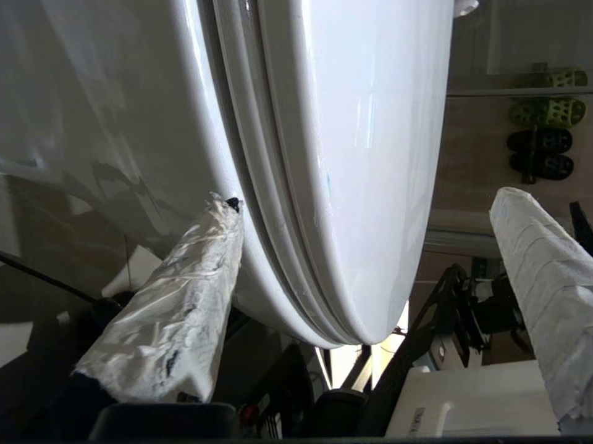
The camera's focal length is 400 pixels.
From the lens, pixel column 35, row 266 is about 52.7 cm away.
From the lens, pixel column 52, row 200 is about 54.2 cm away.
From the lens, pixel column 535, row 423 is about 34.1 cm away.
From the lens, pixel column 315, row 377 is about 67.2 cm away.
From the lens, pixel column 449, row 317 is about 56.3 cm away.
